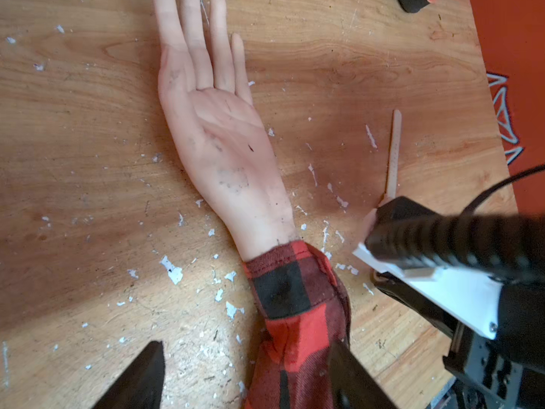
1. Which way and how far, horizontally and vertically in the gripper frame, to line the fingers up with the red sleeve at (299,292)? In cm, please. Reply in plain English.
Go 3.5 cm to the right and 3.0 cm down.
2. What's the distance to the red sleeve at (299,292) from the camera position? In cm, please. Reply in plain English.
16.2 cm.
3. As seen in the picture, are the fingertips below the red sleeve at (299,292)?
Yes.
